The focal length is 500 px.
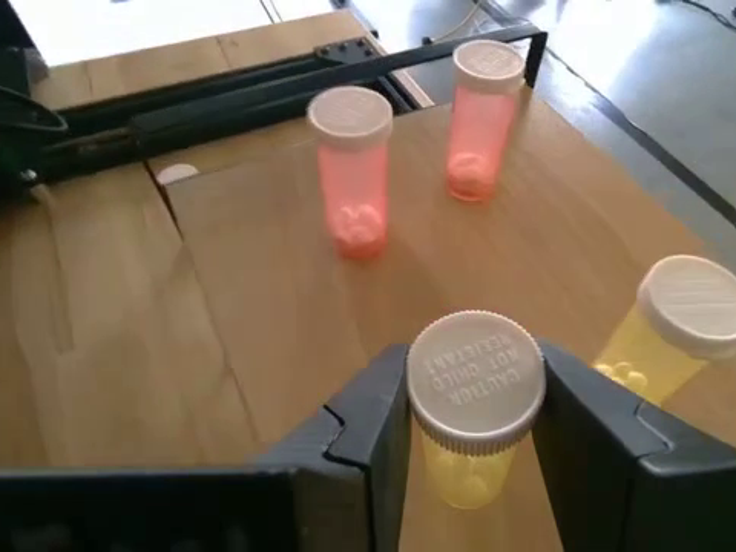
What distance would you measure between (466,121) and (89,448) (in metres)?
0.284

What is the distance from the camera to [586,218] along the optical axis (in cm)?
20.9

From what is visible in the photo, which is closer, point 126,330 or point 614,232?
point 614,232

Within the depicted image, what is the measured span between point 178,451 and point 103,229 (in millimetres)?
200

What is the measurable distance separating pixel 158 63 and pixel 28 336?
0.325 meters

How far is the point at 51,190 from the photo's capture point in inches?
17.27

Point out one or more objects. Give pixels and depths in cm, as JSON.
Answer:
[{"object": "white cap", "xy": [479, 381], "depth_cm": 8.7}]

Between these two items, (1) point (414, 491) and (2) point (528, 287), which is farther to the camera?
(2) point (528, 287)

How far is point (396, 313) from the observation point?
0.181 meters

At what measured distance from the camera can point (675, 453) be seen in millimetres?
57

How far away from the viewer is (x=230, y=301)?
193 mm

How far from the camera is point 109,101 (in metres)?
0.480

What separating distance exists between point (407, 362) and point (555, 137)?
194mm

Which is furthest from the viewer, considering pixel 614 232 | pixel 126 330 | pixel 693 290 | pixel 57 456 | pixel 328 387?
pixel 126 330

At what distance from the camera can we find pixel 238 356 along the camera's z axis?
180 mm

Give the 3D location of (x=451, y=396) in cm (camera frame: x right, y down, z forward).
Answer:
(1.5, 2.1, 8.6)

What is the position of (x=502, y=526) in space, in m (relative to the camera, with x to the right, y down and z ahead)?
(0.039, 0.073, 0.140)

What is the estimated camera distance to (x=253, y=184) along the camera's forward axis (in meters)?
0.227
